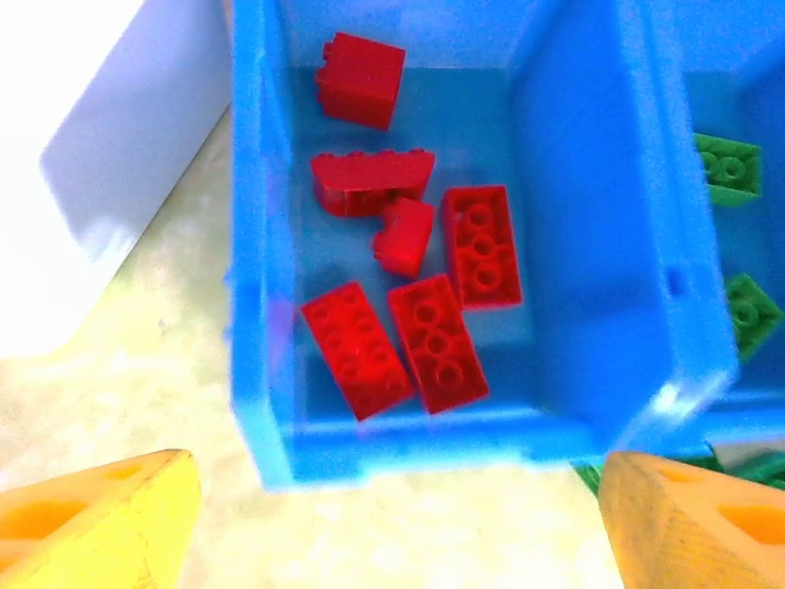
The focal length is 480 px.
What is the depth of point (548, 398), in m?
0.253
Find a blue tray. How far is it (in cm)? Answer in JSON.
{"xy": [543, 98], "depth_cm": 25.0}
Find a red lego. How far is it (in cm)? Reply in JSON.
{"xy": [426, 313], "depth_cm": 24.3}
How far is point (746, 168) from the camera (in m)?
0.284
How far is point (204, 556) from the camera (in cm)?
23.2
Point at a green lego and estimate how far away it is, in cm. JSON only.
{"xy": [731, 162], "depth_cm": 28.0}
